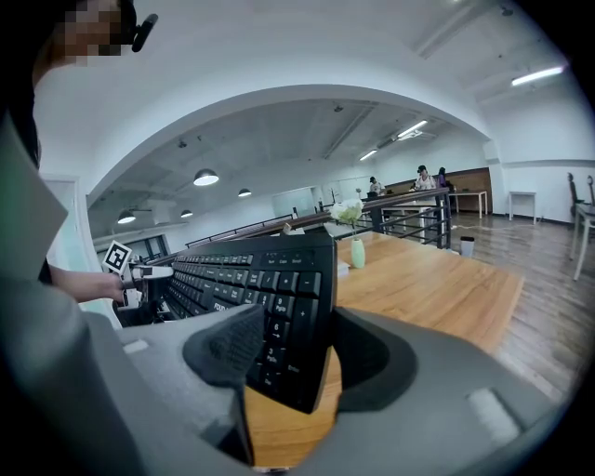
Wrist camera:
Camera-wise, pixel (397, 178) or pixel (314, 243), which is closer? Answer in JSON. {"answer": "pixel (314, 243)"}
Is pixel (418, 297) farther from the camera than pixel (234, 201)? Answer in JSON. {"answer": false}
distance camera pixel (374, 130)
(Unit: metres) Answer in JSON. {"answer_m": 3.73}
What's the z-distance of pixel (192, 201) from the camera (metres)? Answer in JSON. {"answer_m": 5.07}
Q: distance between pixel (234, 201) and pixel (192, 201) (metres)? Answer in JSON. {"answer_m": 1.86}
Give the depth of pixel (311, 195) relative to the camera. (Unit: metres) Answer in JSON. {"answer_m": 6.30}
